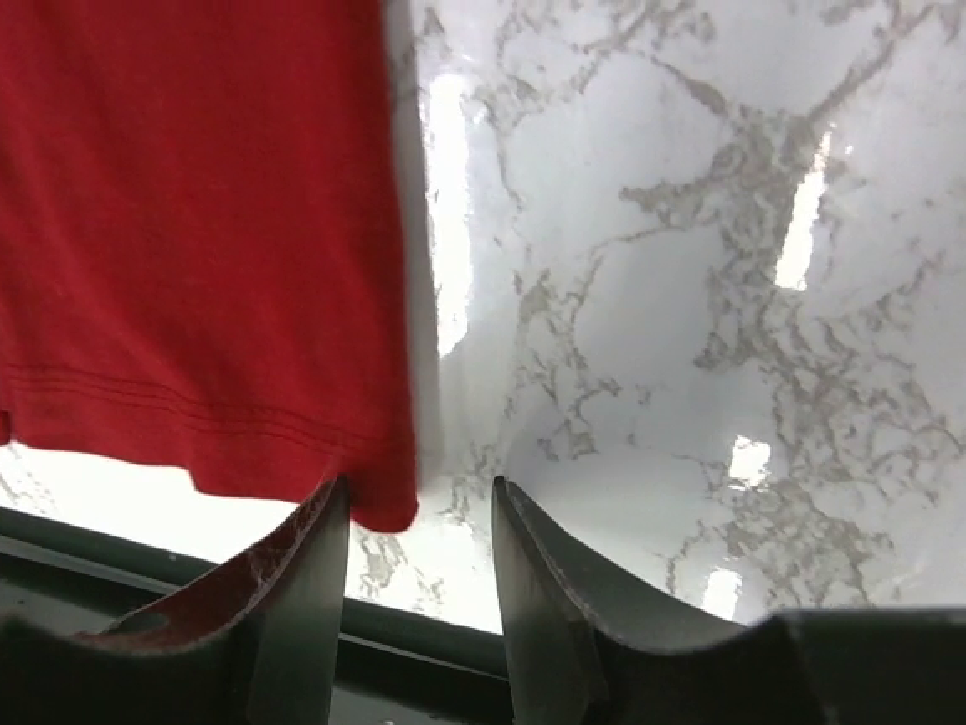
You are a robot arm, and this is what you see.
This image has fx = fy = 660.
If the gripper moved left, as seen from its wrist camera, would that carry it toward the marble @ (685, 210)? no
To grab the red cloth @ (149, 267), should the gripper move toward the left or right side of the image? left
